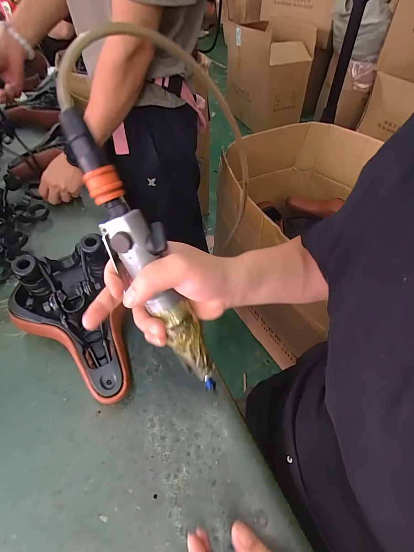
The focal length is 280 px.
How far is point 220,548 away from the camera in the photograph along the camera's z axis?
288mm

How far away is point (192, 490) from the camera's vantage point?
0.319 m

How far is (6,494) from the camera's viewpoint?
0.314 m

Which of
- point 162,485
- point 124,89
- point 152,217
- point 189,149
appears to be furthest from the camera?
point 152,217

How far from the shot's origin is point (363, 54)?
197.1 centimetres

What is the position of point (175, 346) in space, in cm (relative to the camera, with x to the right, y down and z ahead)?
(-3.3, 7.3, 28.8)

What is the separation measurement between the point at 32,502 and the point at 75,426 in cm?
8.0

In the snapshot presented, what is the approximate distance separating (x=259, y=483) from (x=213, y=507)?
5.8 centimetres

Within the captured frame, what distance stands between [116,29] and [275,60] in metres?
2.585

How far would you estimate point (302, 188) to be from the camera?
1.195 meters

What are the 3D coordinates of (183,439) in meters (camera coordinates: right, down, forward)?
(-0.029, 0.205, 0.350)

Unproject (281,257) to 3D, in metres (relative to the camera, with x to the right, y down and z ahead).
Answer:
(0.092, -0.023, 0.345)

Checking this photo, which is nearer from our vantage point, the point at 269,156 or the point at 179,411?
the point at 179,411

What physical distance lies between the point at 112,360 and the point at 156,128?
1.636ft

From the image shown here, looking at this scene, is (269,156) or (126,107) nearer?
(126,107)

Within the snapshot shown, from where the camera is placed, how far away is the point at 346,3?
71.88 inches

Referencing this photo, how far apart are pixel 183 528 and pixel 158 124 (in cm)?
67.8

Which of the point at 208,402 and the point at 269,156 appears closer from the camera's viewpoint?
the point at 208,402

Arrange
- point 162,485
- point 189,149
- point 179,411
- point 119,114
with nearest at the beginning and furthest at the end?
point 162,485
point 179,411
point 119,114
point 189,149

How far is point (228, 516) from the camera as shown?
1.002ft

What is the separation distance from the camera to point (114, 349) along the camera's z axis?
37.1cm

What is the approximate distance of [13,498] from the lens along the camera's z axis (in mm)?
312

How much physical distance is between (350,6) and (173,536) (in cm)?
277.3
